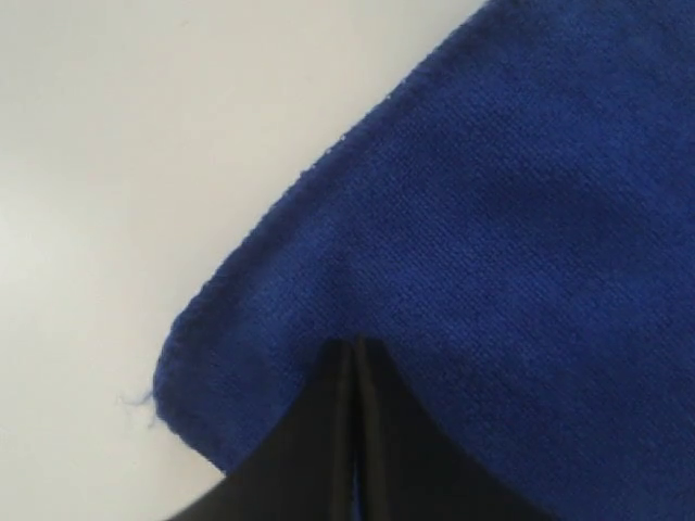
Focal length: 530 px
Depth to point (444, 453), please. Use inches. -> Around 2.9 inches
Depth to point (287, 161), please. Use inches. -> Around 5.3 inches
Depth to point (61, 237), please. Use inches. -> Around 5.5 inches
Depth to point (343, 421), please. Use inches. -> Around 3.3 inches
